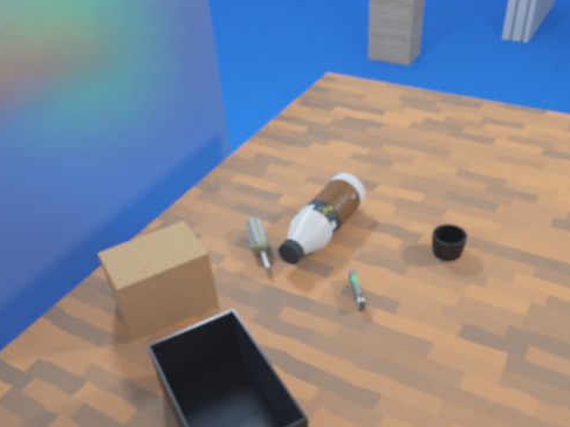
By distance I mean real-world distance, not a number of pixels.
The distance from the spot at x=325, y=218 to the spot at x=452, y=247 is 15.7 cm.
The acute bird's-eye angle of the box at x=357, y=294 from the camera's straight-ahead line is 4 deg.
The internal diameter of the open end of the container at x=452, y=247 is 3.5 cm.
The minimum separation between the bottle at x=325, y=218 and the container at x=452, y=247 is 10.9 cm.
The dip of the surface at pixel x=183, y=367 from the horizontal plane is 90 deg.
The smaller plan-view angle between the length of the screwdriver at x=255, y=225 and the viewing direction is 10 deg.
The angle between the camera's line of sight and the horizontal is 36 deg.
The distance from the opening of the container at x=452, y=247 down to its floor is 2.4 cm.
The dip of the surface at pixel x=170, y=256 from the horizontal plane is 0 deg.
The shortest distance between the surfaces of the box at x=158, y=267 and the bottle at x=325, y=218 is 9.2 cm.
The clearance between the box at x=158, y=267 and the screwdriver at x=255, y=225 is 7.1 cm.
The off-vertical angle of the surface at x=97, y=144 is 0 deg.
